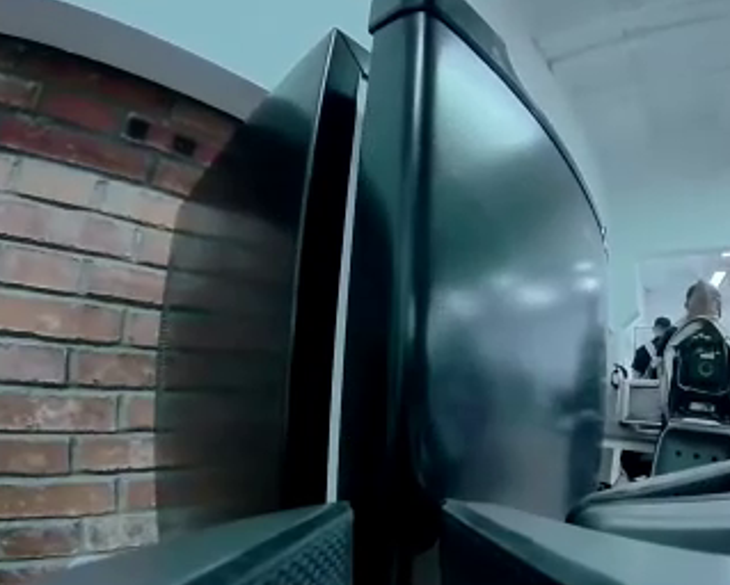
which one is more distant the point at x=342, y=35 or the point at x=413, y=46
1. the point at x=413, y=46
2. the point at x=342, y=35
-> 2
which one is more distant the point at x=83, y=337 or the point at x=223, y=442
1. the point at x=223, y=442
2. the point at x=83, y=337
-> 2
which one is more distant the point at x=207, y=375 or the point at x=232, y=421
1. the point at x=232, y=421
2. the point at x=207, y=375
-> 2
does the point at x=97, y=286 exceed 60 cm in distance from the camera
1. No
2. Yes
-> 1
